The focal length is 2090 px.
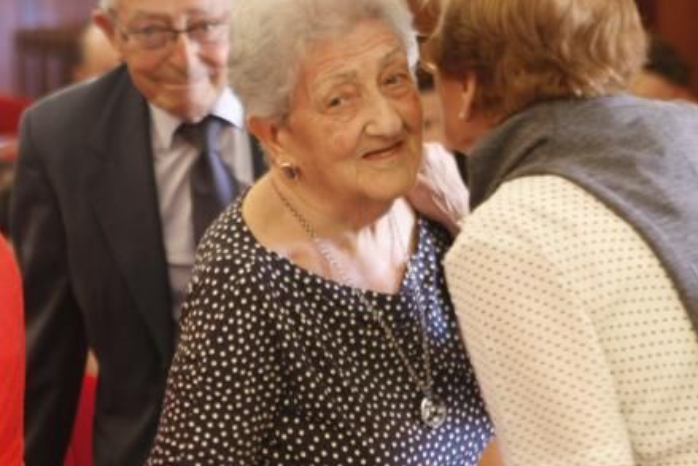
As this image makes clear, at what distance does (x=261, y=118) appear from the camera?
238 centimetres

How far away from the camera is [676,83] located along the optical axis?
6.10m

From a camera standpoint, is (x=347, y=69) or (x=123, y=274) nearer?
(x=347, y=69)

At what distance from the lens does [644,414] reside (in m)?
2.18

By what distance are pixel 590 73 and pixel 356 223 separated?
1.03 ft

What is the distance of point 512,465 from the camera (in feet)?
7.10

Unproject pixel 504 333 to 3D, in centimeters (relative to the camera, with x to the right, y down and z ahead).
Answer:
(16, 10, 214)

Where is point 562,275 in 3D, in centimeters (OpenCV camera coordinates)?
(22, 4, 213)

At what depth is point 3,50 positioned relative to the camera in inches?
401

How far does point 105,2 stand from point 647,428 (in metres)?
1.25

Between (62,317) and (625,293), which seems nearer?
(625,293)

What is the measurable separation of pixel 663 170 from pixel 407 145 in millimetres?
300

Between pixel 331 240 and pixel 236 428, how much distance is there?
9.9 inches

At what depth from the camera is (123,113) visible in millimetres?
3011

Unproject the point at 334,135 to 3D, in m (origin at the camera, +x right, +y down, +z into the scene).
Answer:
(-0.02, -0.11, 2.34)

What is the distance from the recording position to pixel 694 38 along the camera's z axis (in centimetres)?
701

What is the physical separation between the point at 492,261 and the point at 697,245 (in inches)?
8.8

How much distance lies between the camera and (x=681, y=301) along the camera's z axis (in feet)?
7.11

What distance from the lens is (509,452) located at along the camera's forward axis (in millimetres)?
2169

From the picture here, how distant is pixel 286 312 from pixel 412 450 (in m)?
0.23

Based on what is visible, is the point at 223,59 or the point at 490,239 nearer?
the point at 490,239
